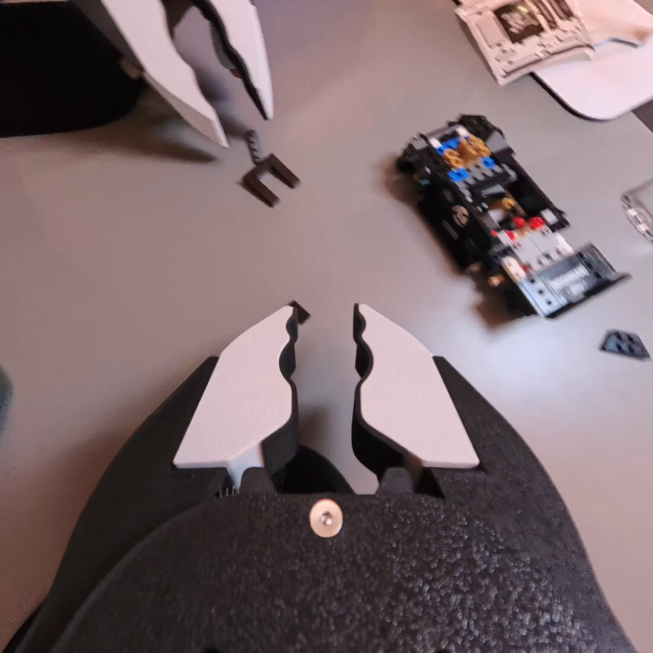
Prompt: How far from the camera would you say the point at x=227, y=54 is?
(A) 42 mm
(B) 179 mm
(C) 20 mm
(D) 86 mm
Response: B

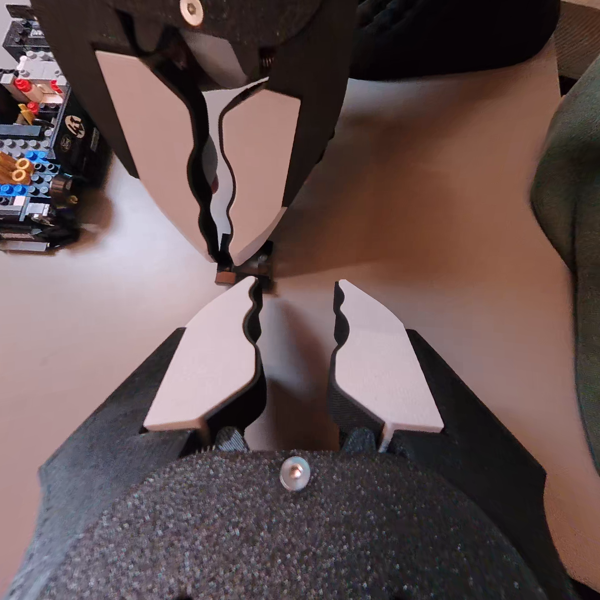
Prompt: How far from the camera would you say the point at x=369, y=330 is?
(A) 92 mm
(B) 196 mm
Response: A

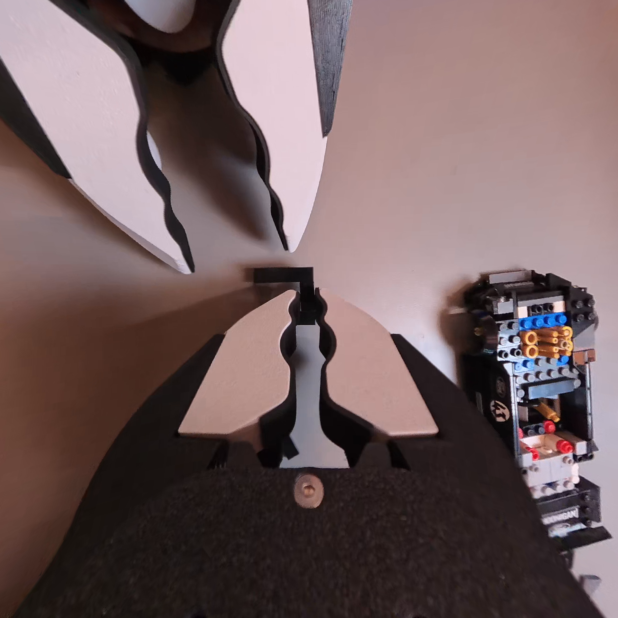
Prompt: How far from the camera would you say the point at x=490, y=187 is?
(A) 40 mm
(B) 357 mm
(C) 171 mm
(D) 82 mm
Response: C

